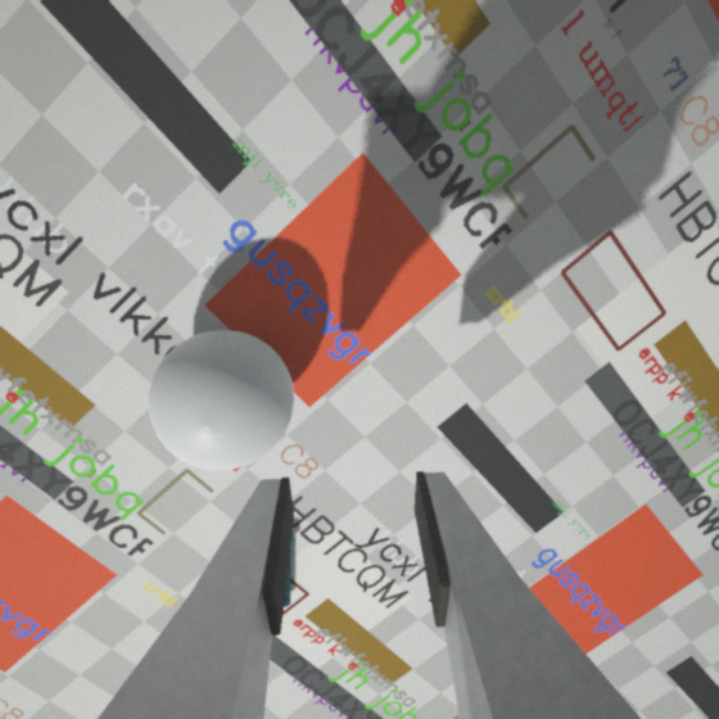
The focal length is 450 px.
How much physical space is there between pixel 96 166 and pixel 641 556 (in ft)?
0.839

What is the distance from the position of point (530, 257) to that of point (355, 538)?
0.417 ft

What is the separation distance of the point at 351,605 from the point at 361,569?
1.9cm

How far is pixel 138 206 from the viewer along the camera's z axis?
0.462ft

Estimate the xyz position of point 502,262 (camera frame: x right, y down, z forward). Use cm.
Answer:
(4.9, -3.3, 15.3)

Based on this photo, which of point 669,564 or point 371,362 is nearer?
point 371,362

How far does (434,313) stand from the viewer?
15.7cm

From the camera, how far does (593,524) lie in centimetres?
18.7

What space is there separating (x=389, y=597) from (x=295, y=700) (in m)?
0.070

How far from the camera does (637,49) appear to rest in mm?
137

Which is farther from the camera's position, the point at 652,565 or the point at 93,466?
the point at 652,565

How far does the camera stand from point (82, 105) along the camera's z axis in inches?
5.20

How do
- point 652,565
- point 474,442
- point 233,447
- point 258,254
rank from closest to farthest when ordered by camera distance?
point 233,447, point 258,254, point 474,442, point 652,565

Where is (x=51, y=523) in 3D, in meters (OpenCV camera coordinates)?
(-0.118, 0.063, 0.171)

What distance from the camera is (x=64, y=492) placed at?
0.550 ft

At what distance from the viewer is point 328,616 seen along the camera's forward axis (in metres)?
0.192

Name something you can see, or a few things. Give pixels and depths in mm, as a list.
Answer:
- ball [221,399]: 118 mm

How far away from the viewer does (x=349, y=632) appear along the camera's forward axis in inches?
7.70
